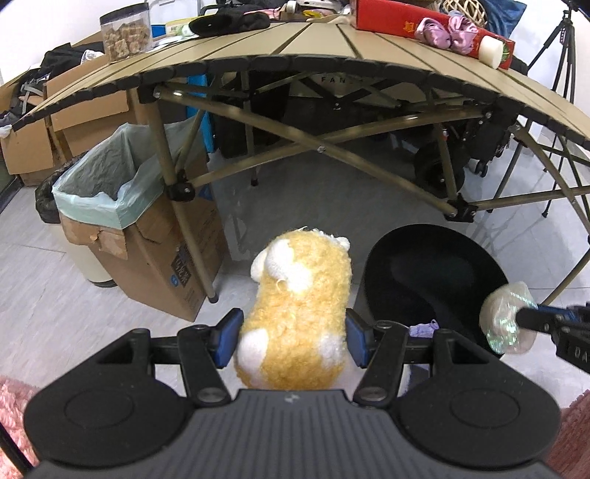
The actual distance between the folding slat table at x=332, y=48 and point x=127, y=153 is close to 0.499 m.
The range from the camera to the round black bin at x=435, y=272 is 0.405 m.
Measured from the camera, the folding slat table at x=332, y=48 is 0.176 m away.
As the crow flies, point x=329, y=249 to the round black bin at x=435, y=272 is 0.340 m.
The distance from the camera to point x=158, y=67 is 0.164 m.
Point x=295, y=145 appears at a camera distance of 0.296 m.
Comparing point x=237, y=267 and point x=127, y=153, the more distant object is point x=237, y=267.
